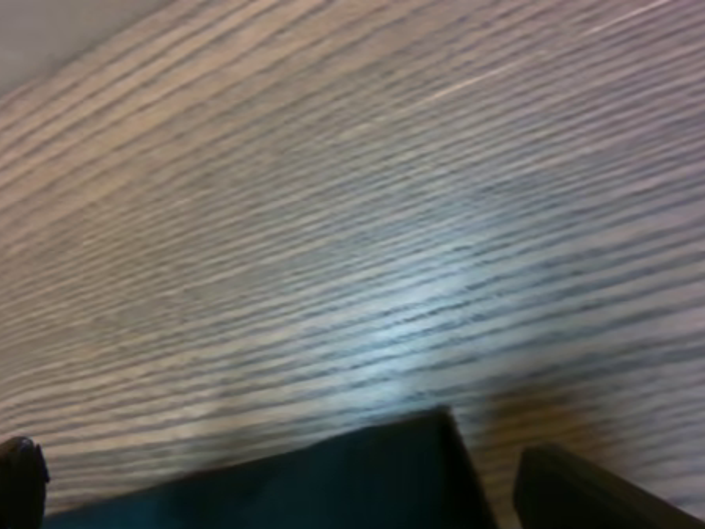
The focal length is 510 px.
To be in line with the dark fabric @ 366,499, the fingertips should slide 2.3cm to the right.
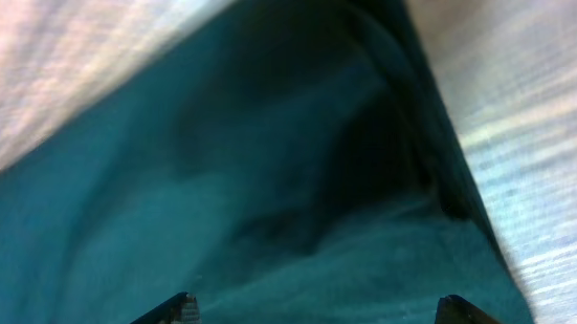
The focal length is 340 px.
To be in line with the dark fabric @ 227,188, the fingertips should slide 4.1cm to the left.
